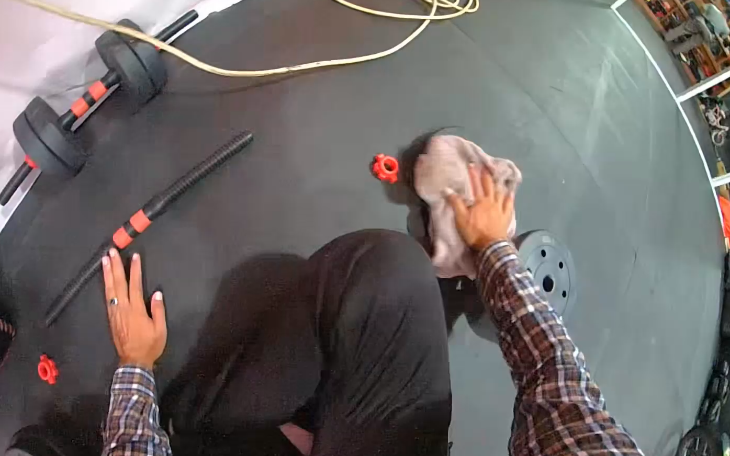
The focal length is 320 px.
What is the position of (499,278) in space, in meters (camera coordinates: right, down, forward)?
(0.202, 0.072, 0.445)

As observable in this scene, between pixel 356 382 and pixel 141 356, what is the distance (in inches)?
12.69

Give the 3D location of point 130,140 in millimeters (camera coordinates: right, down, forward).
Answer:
(-425, -170, 461)

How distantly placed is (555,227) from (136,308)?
0.866 meters

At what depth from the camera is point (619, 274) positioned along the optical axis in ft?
2.353

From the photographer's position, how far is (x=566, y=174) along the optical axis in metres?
0.751

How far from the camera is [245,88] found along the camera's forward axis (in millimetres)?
520

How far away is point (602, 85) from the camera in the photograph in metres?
0.991

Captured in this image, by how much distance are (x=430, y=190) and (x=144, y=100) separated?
0.545 metres

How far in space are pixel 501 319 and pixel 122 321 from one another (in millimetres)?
561

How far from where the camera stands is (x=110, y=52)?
0.347 metres

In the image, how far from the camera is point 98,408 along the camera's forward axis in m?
0.359

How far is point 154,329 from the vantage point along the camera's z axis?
38.6 cm

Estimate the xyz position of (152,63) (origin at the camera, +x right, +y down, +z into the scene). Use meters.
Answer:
(-0.328, -0.272, 0.380)

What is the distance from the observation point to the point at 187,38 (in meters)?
0.537

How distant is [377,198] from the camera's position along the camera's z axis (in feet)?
1.876
